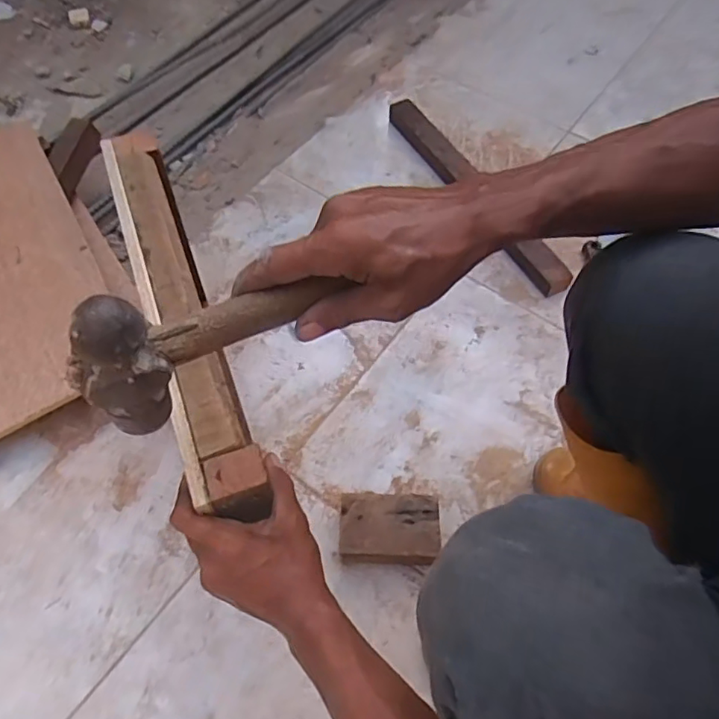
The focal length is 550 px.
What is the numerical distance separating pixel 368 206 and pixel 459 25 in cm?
109.1

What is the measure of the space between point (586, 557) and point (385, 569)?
450 millimetres

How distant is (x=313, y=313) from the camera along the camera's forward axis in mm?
321

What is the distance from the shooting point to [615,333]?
1.140ft

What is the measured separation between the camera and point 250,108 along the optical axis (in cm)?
101.6

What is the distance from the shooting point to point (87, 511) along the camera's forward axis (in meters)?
0.656

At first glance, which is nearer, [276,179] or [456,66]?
[276,179]

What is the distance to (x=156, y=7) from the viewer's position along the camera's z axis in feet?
3.934

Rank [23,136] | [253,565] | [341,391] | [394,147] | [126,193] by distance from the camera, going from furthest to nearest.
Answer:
[394,147], [23,136], [341,391], [126,193], [253,565]

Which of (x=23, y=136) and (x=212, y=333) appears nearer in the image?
(x=212, y=333)

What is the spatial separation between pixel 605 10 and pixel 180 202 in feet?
3.427

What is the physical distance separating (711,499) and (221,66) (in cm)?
112.4

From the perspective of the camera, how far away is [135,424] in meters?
0.334

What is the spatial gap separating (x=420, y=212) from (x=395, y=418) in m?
0.451

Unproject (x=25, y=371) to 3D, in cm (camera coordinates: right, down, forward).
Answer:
(-42.9, 1.6, 70.7)

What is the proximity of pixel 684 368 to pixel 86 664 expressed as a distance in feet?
2.102

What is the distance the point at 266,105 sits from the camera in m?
1.033

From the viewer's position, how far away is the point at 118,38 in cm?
112.8

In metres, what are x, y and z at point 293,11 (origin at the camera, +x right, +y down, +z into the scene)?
(-0.140, -0.737, 1.167)

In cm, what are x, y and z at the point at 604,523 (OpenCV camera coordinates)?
(10.6, 7.1, 23.9)

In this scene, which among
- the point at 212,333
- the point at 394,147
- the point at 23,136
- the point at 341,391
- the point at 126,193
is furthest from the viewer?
the point at 394,147

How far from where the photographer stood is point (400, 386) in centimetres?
74.1

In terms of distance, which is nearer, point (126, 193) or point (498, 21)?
point (126, 193)
